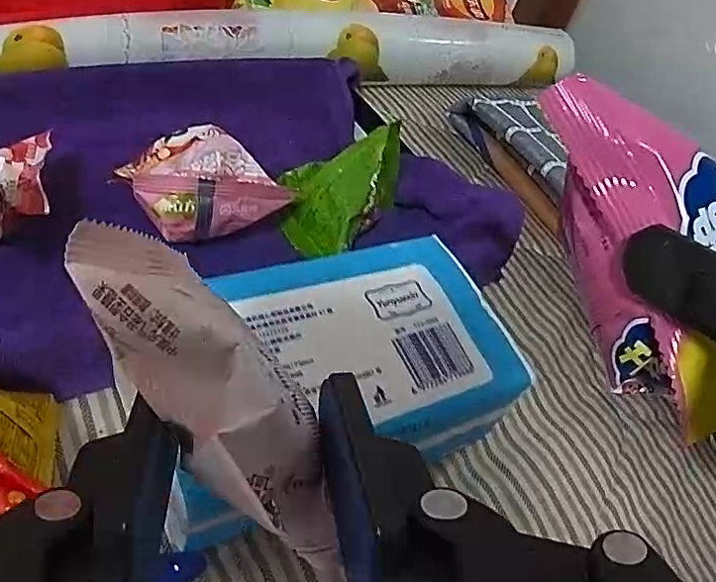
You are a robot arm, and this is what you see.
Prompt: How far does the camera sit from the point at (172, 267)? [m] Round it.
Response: 0.10 meters

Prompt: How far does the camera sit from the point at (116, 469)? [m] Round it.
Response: 0.09 meters

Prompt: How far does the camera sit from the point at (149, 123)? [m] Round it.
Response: 0.37 meters

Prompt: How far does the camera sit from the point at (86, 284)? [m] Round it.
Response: 0.09 meters

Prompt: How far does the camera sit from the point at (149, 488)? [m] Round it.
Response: 0.09 meters

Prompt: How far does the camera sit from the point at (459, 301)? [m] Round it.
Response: 0.27 meters

